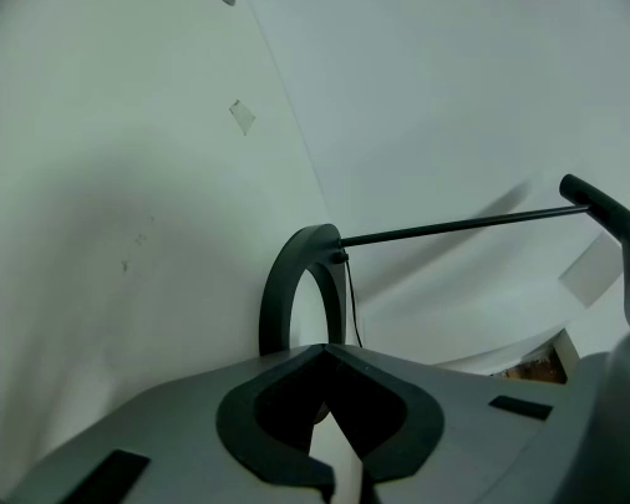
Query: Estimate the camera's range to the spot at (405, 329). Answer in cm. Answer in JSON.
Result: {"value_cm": 43.5}
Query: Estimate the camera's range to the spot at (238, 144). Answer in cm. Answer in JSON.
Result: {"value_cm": 10.2}
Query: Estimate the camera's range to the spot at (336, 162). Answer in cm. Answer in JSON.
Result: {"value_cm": 25.4}
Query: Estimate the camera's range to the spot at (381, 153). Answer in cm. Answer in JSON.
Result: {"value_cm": 23.8}
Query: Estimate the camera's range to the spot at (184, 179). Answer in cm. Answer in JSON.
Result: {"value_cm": 6.6}
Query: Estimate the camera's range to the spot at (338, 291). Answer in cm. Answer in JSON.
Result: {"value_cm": 19.1}
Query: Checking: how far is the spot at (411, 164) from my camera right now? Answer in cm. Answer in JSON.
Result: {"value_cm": 24.0}
